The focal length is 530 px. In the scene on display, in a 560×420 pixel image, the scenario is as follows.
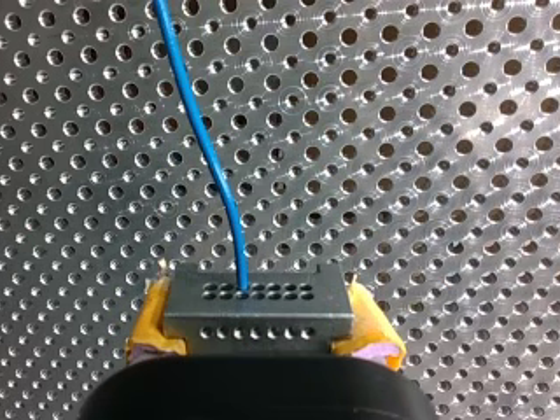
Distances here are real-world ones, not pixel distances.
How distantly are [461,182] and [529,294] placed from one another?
8.2 centimetres

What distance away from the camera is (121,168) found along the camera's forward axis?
0.311m

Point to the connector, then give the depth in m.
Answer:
(259, 303), 0.116 m

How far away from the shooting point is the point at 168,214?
32.0 cm

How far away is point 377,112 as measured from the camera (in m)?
0.287

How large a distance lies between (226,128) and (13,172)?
138 millimetres

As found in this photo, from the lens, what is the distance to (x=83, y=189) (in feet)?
1.055

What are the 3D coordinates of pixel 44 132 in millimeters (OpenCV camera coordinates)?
(-142, -47, 312)

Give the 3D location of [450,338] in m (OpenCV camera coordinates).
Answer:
(0.107, 0.081, 0.338)

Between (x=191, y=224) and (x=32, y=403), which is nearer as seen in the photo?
(x=191, y=224)

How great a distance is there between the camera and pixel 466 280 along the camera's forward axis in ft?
1.052

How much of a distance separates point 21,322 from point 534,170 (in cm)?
34.1

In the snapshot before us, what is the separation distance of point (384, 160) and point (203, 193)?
10.6cm

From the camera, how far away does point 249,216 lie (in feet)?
1.056

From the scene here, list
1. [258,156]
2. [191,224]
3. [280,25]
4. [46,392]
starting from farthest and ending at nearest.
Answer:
1. [46,392]
2. [191,224]
3. [258,156]
4. [280,25]

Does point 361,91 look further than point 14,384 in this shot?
No

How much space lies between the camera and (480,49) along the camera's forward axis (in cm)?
27.1

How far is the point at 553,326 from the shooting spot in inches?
12.88
